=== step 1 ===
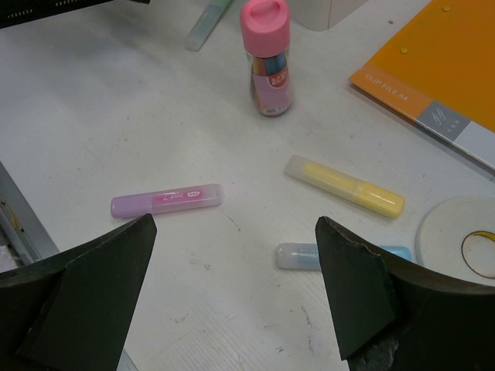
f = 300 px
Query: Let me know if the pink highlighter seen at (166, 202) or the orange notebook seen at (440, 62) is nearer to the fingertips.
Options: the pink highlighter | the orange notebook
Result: the pink highlighter
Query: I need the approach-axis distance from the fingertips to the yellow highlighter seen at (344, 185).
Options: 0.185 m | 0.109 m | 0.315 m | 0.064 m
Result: 0.109 m
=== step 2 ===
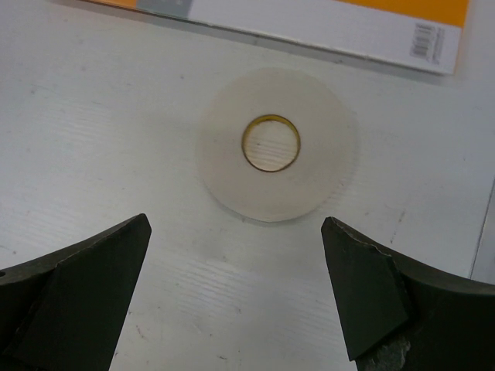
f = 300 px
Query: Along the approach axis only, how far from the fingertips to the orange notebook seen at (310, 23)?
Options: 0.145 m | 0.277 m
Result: 0.145 m
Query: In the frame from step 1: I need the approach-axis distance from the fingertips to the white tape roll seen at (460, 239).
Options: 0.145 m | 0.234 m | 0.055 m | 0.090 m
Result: 0.055 m
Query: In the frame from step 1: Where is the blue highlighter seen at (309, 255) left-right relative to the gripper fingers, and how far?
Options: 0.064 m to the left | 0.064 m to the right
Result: 0.064 m to the right
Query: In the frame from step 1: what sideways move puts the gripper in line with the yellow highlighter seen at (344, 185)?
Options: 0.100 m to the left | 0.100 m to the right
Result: 0.100 m to the right
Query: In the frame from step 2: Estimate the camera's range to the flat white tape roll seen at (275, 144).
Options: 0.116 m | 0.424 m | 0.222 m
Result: 0.222 m
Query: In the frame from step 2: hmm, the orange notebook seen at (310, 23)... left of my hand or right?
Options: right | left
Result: right
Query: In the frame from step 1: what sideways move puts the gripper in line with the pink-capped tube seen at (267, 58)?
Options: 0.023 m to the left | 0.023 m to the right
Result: 0.023 m to the right
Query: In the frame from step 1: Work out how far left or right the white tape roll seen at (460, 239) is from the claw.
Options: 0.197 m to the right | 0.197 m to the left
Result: 0.197 m to the right
